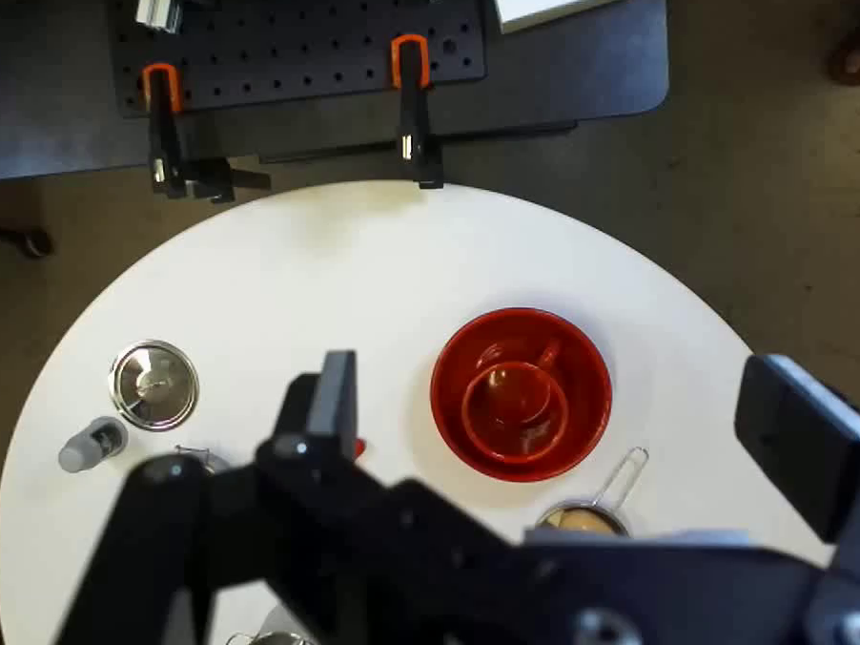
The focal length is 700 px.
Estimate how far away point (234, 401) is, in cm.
73.7
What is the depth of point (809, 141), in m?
1.325
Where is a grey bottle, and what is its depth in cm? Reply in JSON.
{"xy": [93, 445], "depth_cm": 71.7}
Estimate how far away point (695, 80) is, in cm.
134.0
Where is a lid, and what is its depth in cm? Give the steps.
Position in the image: (154, 385)
Opposite edges: (155, 341), (155, 431)
Apparent size = 431 - 341 = 90 px
Real size ≈ 9.9 cm
Depth = focal length * real size / apparent size = 700 * 9.9 / 90 = 77.0 cm
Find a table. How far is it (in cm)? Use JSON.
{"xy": [259, 273], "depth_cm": 71.4}
